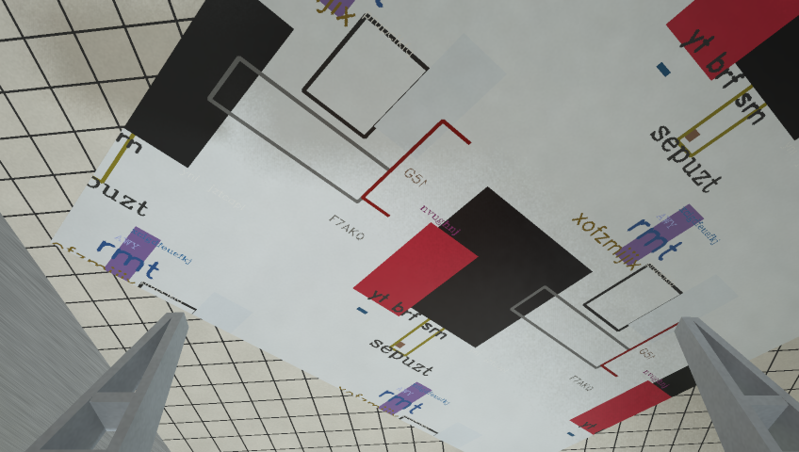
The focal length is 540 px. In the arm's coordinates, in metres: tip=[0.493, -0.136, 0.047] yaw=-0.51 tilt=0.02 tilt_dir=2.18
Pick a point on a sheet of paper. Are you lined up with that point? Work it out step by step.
Sheet of paper: at (468, 199)
Where the gripper would land: (426, 175)
Offset right in the image ≈ 0.012 m
Offset up in the image ≈ -0.008 m
Image right, in the arm's axes = (cos(yaw), sin(yaw)) = (cos(-0.51), sin(-0.51)) = (0.873, -0.488)
Image up, in the arm's axes = (-sin(yaw), cos(yaw)) = (0.488, 0.873)
Move = offset right · image right + offset up · image up = 0.012 · (0.873, -0.488) + (-0.008) · (0.488, 0.873) = (0.007, -0.013) m
Target = tip + move = (0.493, -0.136) + (0.007, -0.013) = (0.500, -0.149) m
Length of the move = √(0.007² + (-0.013)²) = 0.015 m
Lined up (within 0.02 m)? 0.015 < 0.02, so yes
